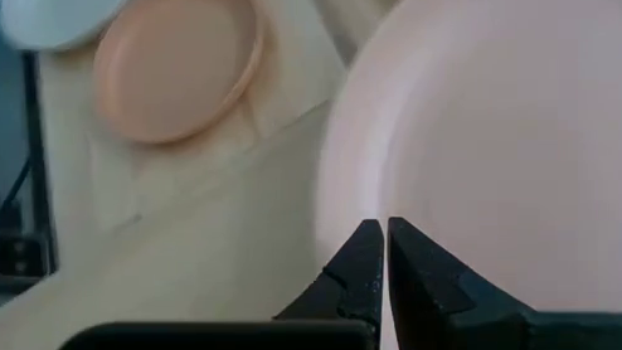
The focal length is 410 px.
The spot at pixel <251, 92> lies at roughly 37.0 centimetres from the camera.
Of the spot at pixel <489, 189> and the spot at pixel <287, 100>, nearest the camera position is the spot at pixel <489, 189>.
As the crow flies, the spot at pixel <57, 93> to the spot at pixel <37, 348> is 36.0 centimetres.
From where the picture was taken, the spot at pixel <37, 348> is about 18.3 centimetres away.
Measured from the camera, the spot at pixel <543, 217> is 12.9 centimetres away.
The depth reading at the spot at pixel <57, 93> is 46.2 centimetres.
